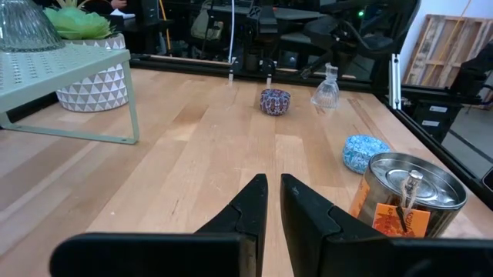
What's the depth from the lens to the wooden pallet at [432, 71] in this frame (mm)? The wooden pallet at [432, 71] sits about 3437mm away.
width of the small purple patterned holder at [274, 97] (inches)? roughly 2.4in
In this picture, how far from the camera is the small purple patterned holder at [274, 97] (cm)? Estimated at 50.7cm.
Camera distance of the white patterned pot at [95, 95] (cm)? Around 45.4cm.
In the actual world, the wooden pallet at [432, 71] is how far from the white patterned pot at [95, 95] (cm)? Straight line: 421.3cm.
